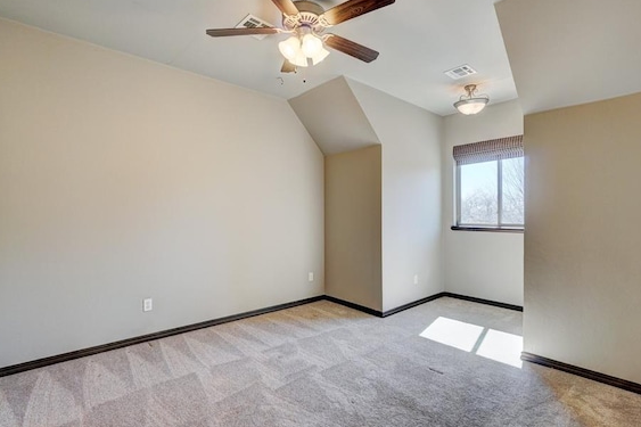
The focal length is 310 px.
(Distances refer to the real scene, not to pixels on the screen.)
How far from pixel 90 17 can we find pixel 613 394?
4.79 meters

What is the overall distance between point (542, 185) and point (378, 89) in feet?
6.88

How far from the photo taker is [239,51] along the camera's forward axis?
2.99 metres

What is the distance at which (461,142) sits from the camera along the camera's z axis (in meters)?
4.60

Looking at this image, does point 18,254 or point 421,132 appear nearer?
point 18,254

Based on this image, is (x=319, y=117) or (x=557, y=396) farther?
(x=319, y=117)

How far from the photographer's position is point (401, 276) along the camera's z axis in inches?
162

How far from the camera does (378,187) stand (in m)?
3.94

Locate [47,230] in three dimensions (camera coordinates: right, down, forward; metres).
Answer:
(-2.31, 0.15, 2.73)

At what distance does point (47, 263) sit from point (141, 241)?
2.35ft

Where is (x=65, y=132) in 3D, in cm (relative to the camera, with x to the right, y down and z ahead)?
(-221, -70, 283)

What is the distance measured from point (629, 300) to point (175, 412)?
328cm

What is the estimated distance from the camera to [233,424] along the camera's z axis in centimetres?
192

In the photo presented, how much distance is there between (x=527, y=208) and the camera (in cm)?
271

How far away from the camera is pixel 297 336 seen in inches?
128

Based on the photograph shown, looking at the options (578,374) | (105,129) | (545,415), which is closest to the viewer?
(545,415)

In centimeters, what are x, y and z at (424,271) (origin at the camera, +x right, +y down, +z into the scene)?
(150, 84, 447)

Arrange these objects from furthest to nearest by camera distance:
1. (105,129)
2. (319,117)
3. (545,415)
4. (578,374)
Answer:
(319,117), (105,129), (578,374), (545,415)

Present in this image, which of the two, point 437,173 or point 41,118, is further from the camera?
point 437,173

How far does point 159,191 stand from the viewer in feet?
10.8

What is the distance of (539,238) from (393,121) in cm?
219

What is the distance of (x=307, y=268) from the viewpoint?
178 inches

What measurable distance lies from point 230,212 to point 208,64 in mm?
1596
